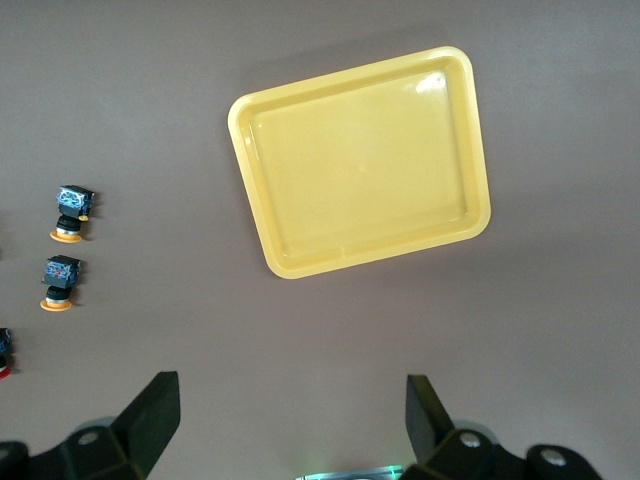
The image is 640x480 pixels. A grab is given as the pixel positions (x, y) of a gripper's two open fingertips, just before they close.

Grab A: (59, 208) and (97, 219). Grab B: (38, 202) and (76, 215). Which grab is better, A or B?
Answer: A

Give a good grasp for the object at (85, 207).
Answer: [[53, 188], [98, 234]]

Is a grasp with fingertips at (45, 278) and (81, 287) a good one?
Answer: Yes

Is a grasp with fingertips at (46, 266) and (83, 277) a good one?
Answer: Yes

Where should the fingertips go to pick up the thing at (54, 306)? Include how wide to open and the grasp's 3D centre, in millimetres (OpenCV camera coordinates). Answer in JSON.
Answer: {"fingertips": [[41, 275], [86, 288]], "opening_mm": 69, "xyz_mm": [-395, 62, 585]}

